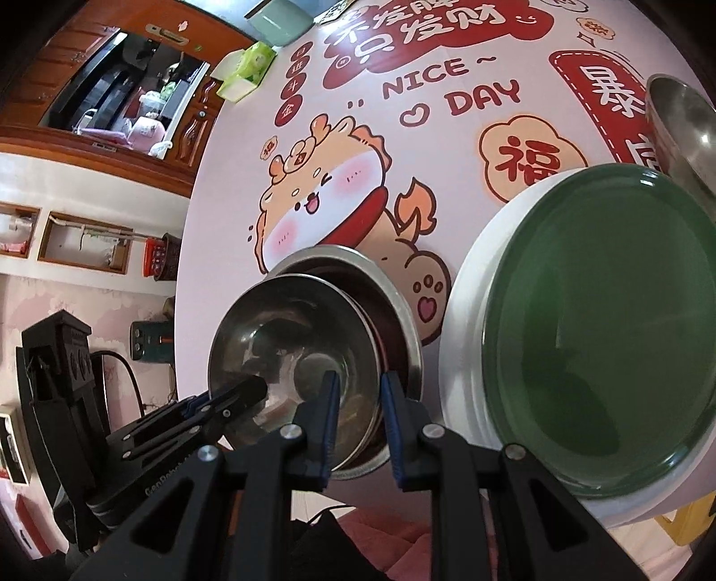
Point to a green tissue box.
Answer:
[246,67]

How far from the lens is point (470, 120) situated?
0.17 metres

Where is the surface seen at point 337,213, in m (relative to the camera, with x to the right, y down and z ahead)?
(-0.020, -0.084, 0.233)

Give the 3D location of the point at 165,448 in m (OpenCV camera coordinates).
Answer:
(-0.099, 0.072, 0.100)

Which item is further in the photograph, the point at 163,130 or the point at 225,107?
the point at 163,130

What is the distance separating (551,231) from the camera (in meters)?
0.10

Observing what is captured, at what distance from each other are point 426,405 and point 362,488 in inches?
3.91

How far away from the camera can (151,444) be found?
0.331 ft

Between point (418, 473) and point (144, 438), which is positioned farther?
point (144, 438)

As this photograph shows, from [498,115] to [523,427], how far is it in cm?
22.0

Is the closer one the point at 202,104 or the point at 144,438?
the point at 144,438

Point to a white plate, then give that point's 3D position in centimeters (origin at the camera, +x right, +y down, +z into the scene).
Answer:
(465,313), at (6.0, 0.3, 14.7)

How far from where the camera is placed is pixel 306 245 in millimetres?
250

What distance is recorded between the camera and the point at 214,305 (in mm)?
345

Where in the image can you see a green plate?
(595, 326)

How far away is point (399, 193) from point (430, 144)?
0.05 meters

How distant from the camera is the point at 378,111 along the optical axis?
8.70 inches

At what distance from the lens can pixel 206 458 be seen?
0.06m

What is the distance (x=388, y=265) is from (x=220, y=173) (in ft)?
1.29

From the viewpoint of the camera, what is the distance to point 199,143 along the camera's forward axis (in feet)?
3.67
